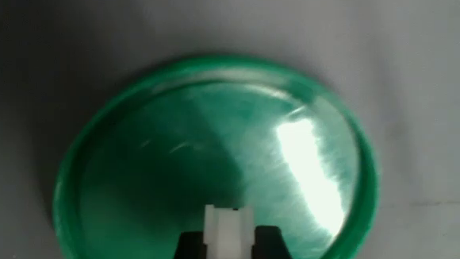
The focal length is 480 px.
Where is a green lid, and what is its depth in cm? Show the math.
Location: (151, 174)
Edge pixels: (53, 203), (373, 159)
Size in the image = sqrt((373 - 53)^2 + (203 - 159)^2) = 323 px
Actual size ≈ 8.2 cm
Distance from the camera = focal length * actual size / size in the image = 480 * 8.2 / 323 = 12.2 cm
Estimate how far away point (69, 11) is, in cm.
10.4
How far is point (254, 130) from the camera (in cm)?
11.8
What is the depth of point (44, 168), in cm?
12.3
